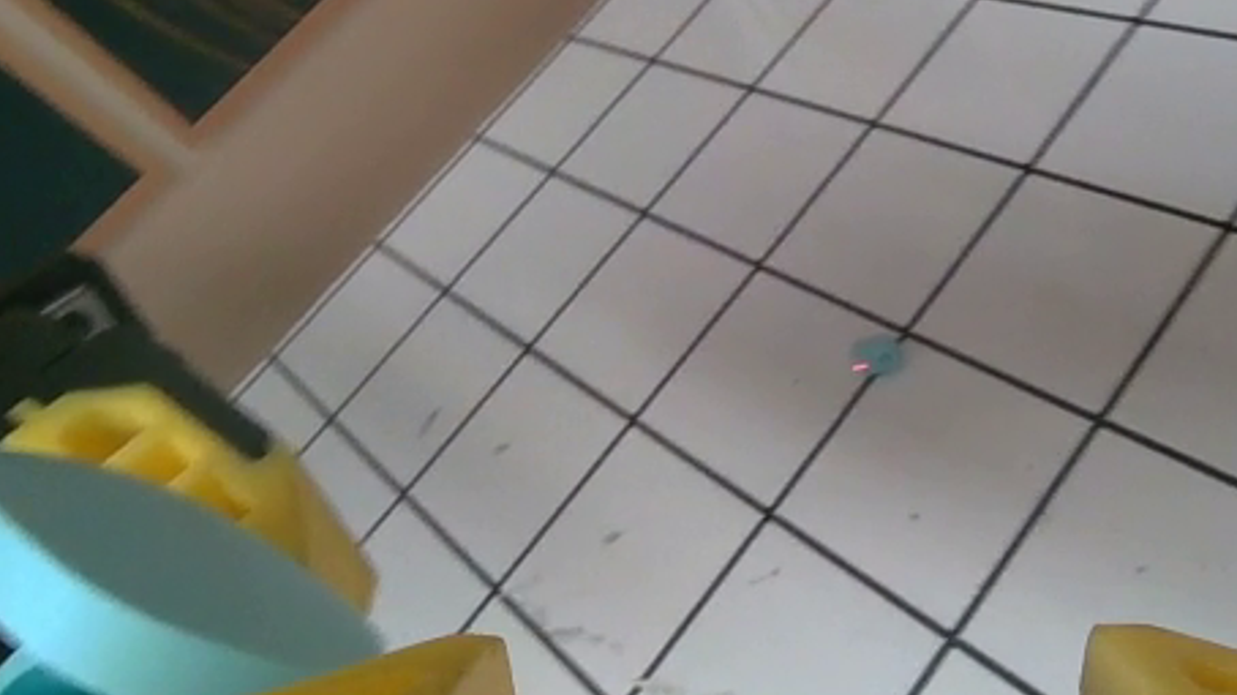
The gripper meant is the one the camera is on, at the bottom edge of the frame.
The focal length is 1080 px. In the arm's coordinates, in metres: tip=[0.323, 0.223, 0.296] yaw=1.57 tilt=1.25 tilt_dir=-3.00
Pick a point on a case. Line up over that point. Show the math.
Case: at (121, 606)
Where the gripper would land: below the image
Gap right in the image ~ -0.070 m
Gap up in the image ~ 0.014 m
Image right, in the arm's axes = (cos(yaw), sin(yaw)) = (cos(1.57), sin(1.57)) = (0.001, 1.000)
Image up, in the arm's axes = (-sin(yaw), cos(yaw)) = (-1.000, 0.001)
Move = gap right * image right + gap up * image up = -0.070 * (0.001, 1.000) + 0.014 * (-1.000, 0.001) = (-0.014, -0.070) m
Target = tip + move = (0.323, 0.223) + (-0.014, -0.070) = (0.309, 0.153) m
Length of the move = sqrt((-0.014)**2 + (-0.070)**2) = 0.071 m
Already lined up (within 0.02 m)? 0.071 >= 0.02, so no
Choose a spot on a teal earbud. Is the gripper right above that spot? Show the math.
Teal earbud: at (875, 355)
Where the gripper would land: below the image
Gap right in the image ~ -0.076 m
Gap up in the image ~ 0.265 m
Image right, in the arm's axes = (cos(yaw), sin(yaw)) = (cos(1.57), sin(1.57)) = (0.001, 1.000)
Image up, in the arm's axes = (-sin(yaw), cos(yaw)) = (-1.000, 0.001)
Move = gap right * image right + gap up * image up = -0.076 * (0.001, 1.000) + 0.265 * (-1.000, 0.001) = (-0.265, -0.076) m
Target = tip + move = (0.323, 0.223) + (-0.265, -0.076) = (0.058, 0.147) m
Length of the move = sqrt((-0.265)**2 + (-0.076)**2) = 0.276 m
Lined up (within 0.02 m)? 0.276 >= 0.02, so no
